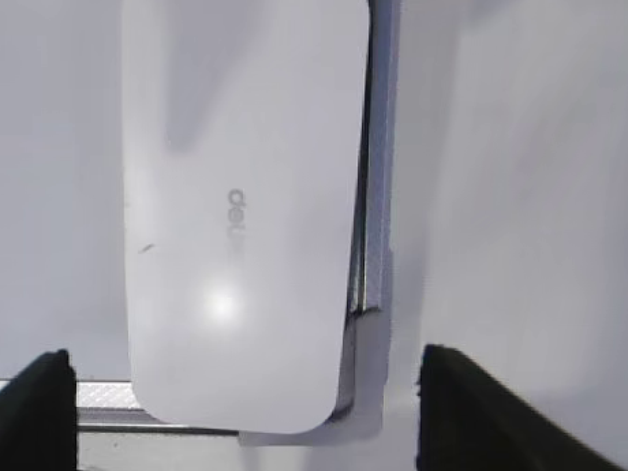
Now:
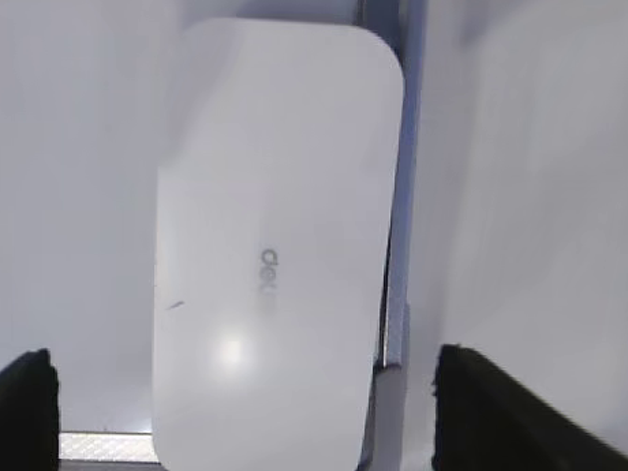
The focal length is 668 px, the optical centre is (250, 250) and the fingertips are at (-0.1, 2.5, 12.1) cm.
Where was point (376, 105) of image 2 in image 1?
[339, 36]
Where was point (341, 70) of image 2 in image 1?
[303, 0]
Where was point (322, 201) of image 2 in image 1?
[288, 140]
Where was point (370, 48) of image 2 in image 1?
out of view
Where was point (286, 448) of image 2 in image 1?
[263, 390]
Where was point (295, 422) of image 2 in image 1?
[271, 365]
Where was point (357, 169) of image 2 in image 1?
[322, 107]
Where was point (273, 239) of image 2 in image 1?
[240, 180]
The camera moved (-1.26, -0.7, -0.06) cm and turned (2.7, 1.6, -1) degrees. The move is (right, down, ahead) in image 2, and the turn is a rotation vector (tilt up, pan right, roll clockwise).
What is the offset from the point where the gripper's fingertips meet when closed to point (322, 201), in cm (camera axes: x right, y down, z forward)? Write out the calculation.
Same point in image 1: (288, 140)
Lens distortion: small
Corrected for the turn = (288, 140) rotated by (-2.7, -1.6, 1) degrees = (271, 173)
Parallax in x = 271 − 322 = -51 px
Pixels from centre = 271 − 250 = 21 px
Depth = (focal length × move right − pixels from centre × move ahead) ÷ parallax = (668 × (-1.26) − 21 × (-0.06)) ÷ (-51) = (-841.68 − (-1.26)) ÷ (-51) = -840.42 ÷ (-51) = 16.5 cm
Right of the camera = (x − centre x) × depth ÷ focal length = (322 − 250) × 16.5 ÷ 668 = 1.8 cm
Down from the camera = (y − centre y) × depth ÷ focal length = (201 − 250) × 16.5 ÷ 668 = -1.2 cm
Offset = (right, down, depth) − fingertips = (1.8, -1.2, 16.5) − (-0.1, 2.5, 12.1) = (1.9, -3.7, 4.4) cm
Between the fingers? no
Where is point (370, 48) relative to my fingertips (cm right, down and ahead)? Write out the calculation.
Same point in image 1: out of view, so can't triangulate
Depth by eye ≈ 17.2 cm
Right of the camera = (x − centre x) × depth ÷ focal length = (370 − 250) × 17.2 ÷ 668 = 3.1 cm
Down from the camera = (y − centre y) × depth ÷ focal length = (48 − 250) × 17.2 ÷ 668 = -5.2 cm
Offset = (right, down, depth) − fingertips = (3.1, -5.2, 17.2) − (-0.1, 2.5, 12.1) = (3.2, -7.7, 5.1) cm
Between the fingers? no
